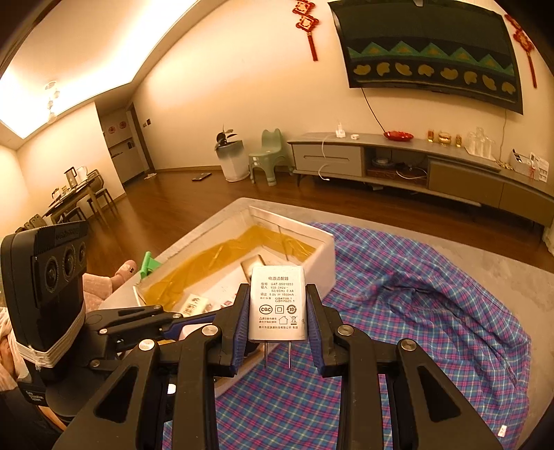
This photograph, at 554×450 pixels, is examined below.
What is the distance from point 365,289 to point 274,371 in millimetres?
210

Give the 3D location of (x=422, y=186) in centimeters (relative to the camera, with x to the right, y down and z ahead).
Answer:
(98.2, -32.5, 116.1)

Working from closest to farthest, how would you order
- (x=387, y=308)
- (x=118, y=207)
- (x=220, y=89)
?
(x=387, y=308) → (x=220, y=89) → (x=118, y=207)

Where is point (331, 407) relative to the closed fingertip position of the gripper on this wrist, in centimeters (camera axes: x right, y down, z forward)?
(7.3, 19.7, 8.1)

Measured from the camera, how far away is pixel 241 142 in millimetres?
2267

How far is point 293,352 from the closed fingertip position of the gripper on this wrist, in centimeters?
22.7

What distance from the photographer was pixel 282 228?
1.355 feet

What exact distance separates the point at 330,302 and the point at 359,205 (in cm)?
126.0

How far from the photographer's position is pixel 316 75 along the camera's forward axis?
1.42 m

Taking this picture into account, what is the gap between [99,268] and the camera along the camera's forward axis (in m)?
1.52

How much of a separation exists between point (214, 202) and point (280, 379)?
1.98 metres

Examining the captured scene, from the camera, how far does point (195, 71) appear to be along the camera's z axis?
2119mm

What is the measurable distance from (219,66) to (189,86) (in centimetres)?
76.1

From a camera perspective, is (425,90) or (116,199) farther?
(116,199)

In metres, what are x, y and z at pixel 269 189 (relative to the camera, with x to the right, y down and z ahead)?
(-0.066, -0.431, 2.020)

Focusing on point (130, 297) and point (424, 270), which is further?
point (130, 297)

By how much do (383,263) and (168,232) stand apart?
6.031ft

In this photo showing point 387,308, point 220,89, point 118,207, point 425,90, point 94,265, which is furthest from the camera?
point 118,207

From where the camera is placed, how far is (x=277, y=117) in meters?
1.92

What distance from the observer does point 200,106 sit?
2457mm

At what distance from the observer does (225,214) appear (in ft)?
2.44

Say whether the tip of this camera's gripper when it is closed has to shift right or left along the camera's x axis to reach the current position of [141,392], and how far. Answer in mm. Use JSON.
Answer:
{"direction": "left", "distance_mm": 42}

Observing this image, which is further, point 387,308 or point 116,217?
point 116,217

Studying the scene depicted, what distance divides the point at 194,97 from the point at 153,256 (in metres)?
2.33

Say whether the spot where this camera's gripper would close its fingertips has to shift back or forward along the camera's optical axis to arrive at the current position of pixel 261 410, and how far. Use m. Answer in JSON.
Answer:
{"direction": "forward", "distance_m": 0.097}

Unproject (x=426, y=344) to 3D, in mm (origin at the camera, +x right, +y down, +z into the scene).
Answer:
(230, 169, 235)

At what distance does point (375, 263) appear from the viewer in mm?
382
